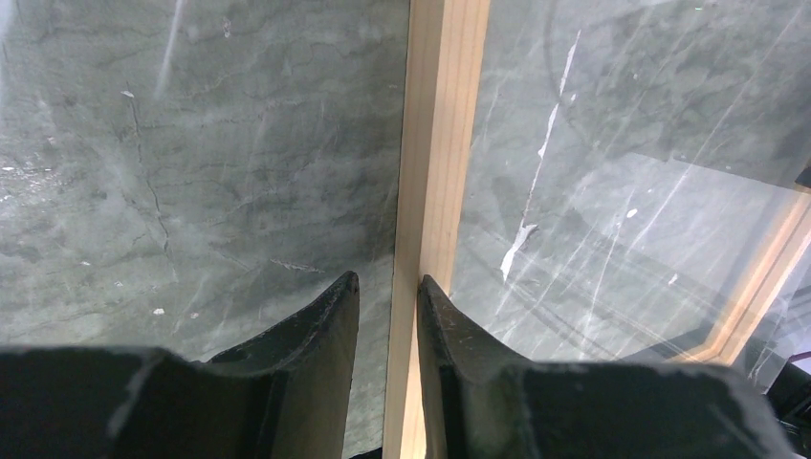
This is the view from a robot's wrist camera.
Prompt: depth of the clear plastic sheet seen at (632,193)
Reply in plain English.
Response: The clear plastic sheet seen at (632,193) has a depth from the camera of 22.4 cm.

